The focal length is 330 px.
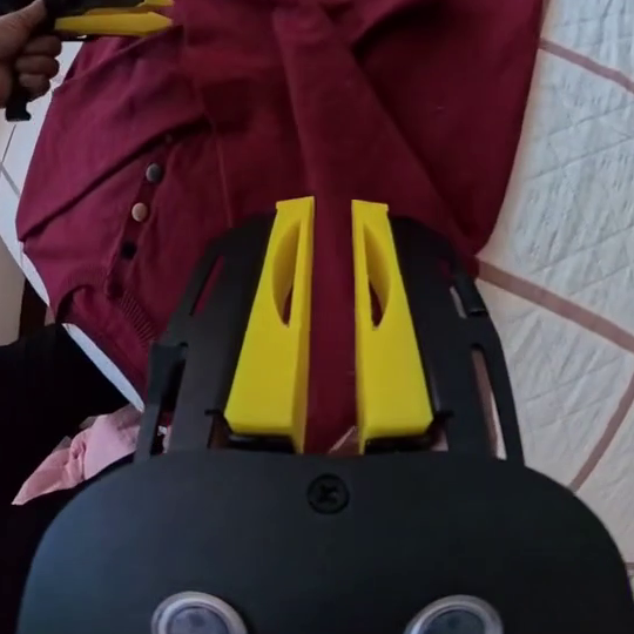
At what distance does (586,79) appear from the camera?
140 mm

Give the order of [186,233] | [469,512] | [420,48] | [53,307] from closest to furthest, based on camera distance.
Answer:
[469,512] < [420,48] < [186,233] < [53,307]

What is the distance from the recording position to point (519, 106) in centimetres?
16.1

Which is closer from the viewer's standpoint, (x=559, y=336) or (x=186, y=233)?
(x=559, y=336)

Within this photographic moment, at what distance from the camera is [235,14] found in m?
0.187

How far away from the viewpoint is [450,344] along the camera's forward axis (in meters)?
0.075

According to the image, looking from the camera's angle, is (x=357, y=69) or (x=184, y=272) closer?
(x=357, y=69)

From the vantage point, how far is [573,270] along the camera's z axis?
17.2cm

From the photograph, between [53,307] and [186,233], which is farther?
[53,307]

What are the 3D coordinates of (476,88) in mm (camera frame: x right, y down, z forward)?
(107, -148, 166)

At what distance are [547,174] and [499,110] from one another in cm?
5.4

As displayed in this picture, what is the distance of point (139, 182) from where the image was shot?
25.0 cm

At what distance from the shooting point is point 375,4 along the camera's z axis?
0.161 meters

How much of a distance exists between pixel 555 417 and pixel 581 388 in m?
0.027

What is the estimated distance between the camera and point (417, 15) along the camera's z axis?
6.33 inches

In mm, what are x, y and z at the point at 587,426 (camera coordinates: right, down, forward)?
(189, 89, 183)

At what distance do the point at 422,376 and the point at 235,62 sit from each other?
258 mm

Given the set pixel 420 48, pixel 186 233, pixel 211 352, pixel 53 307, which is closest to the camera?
pixel 211 352

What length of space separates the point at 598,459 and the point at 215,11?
0.474 meters

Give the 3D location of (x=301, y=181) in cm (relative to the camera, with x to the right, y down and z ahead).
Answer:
(-1.2, -9.2, 21.0)

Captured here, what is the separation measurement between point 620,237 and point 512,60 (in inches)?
5.70

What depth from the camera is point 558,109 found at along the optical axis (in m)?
0.154

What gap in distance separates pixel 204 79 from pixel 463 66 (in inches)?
7.75
